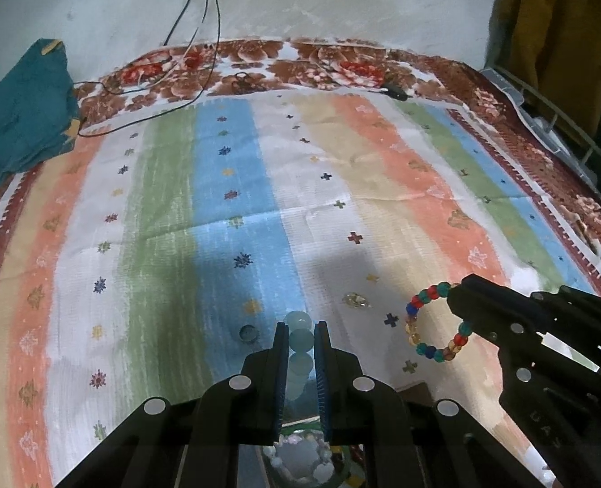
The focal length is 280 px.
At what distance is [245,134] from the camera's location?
47.8cm

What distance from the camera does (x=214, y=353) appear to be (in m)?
0.245

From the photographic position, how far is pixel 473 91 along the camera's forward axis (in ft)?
2.578

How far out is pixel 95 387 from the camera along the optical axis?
0.197m

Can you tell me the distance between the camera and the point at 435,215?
1.278ft

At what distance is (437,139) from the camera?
1.842ft

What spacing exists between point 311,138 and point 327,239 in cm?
23.7

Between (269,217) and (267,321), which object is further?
(269,217)

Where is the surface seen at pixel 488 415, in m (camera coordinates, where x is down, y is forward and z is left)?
(0.188, 0.209, -0.214)

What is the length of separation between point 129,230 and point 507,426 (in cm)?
54.8

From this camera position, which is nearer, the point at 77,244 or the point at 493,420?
the point at 493,420

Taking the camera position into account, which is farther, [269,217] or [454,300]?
[269,217]

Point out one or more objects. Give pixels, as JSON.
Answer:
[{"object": "pale bracelet", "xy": [299, 348]}]

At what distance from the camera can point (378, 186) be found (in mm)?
412

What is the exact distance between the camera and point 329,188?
1.304ft

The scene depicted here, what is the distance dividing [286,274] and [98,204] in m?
0.324

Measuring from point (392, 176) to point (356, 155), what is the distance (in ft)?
0.240

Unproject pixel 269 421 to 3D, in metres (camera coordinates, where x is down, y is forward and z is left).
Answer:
(0.047, 0.062, 0.008)
